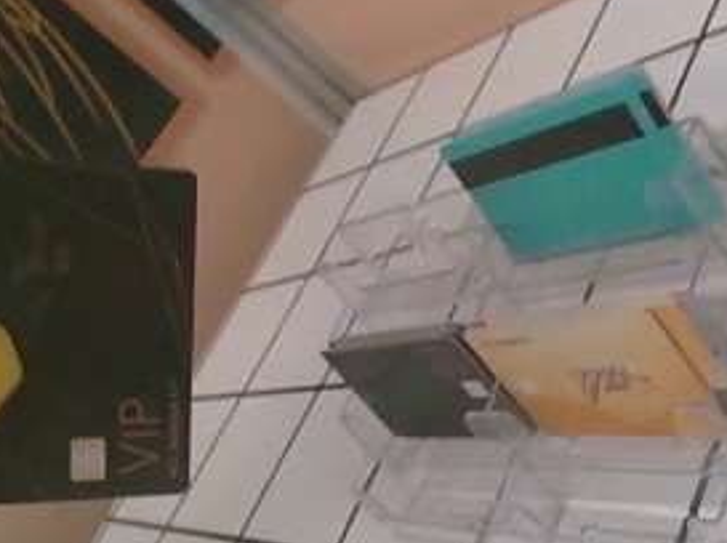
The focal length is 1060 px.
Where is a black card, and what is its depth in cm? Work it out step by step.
Pixel: (81, 251)
Edges: (83, 169), (83, 499)
Apparent size = 499 - 169 = 330 px
Physical size: about 8.2 cm
Depth = focal length * physical size / apparent size = 1060 * 8.2 / 330 = 26.3 cm
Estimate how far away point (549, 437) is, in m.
0.39
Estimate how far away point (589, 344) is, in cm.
33.2
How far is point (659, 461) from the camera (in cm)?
37.6
